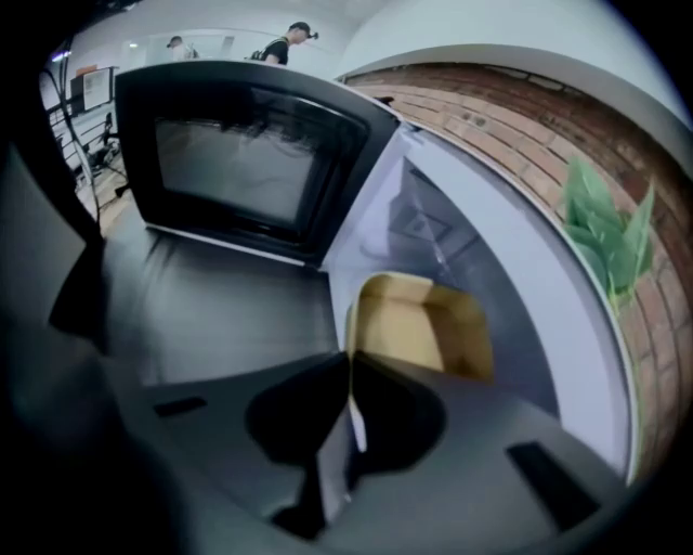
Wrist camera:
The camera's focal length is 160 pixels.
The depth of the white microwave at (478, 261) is 10.8 in.
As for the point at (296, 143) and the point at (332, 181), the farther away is the point at (332, 181).
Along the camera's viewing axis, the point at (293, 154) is 5.6 in out.
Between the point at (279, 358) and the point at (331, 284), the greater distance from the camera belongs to the point at (331, 284).
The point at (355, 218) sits 7.7 in from the camera.
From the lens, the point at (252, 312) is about 7.9 in away.
